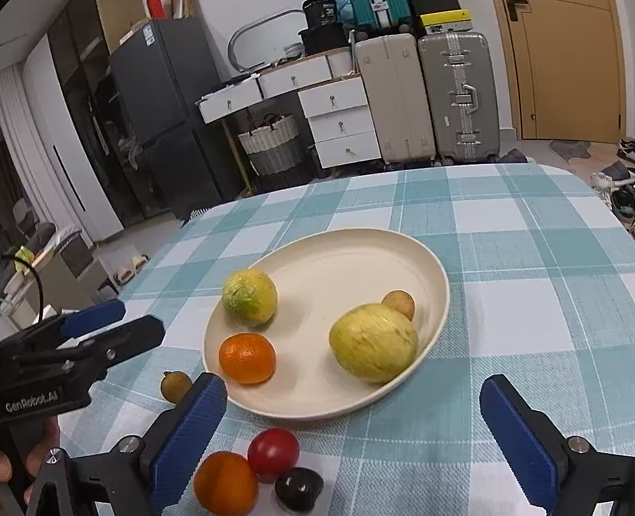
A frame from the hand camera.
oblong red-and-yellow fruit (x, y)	Not visible.
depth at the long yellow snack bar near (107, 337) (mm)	No long yellow snack bar visible.
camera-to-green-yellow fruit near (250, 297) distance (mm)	286
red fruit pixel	(274, 451)
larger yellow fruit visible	Y.
